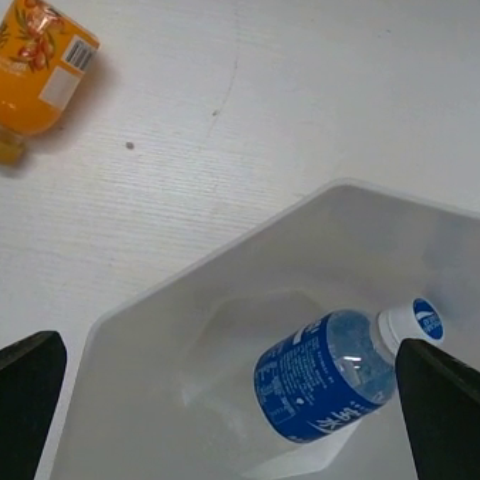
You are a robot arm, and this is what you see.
Query: Judged from the camera's view, is the sentence 'the orange bottle at (36,57) is not on the gripper's left' true or false?
Result: False
Query: Which direction, right or left, do you sweep the blue bottle at (327,377) to get it closer to the gripper, as the camera sees it?
Result: Left
Query: Sorting the blue bottle at (327,377) and the orange bottle at (36,57) by pixel row counted from the top, largest first, which ends up first in the list: the orange bottle at (36,57) or the blue bottle at (327,377)?
Result: The blue bottle
